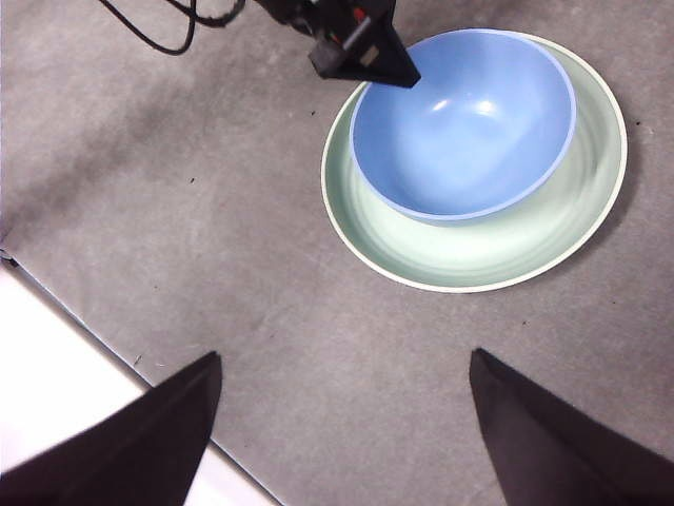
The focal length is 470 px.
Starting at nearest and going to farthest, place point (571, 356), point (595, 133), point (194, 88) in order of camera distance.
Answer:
point (571, 356)
point (595, 133)
point (194, 88)

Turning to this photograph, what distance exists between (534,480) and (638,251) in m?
0.25

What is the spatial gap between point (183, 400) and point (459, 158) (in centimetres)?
29.9

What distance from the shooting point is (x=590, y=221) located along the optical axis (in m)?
0.29

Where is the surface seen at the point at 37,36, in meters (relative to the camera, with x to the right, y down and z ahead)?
(-0.374, -0.262, 0.576)

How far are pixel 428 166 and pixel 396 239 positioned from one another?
6.4 centimetres

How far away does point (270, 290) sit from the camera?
1.186 ft

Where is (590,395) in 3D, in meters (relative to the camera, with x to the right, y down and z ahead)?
(0.141, 0.083, 0.274)

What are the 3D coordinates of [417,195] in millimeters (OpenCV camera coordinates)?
(52, -41, 343)

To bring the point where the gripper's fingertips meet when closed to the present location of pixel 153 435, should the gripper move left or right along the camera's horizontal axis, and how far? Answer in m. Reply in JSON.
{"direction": "left", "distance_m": 0.036}

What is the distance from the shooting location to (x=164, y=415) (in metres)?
0.09

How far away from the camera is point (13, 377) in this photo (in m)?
0.41

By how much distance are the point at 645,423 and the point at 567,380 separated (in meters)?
0.04

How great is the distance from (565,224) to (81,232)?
0.41 meters

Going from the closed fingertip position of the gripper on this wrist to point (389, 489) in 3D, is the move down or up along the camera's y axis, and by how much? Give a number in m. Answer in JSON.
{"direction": "down", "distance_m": 0.115}

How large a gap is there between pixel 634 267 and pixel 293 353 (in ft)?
0.75

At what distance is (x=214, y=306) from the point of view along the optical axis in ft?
1.22

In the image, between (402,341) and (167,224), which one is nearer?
(402,341)

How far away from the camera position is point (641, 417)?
26.3 cm

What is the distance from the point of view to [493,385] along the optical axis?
103 mm

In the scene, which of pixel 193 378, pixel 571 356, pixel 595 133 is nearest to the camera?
pixel 193 378

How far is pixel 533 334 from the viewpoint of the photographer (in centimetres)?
29.5

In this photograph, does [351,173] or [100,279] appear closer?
[351,173]

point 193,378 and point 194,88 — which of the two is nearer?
point 193,378

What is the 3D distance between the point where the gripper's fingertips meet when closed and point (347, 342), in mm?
209

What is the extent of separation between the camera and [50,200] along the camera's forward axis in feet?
1.54

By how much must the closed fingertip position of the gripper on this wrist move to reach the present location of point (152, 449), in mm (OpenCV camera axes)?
(-36, 6, -37)
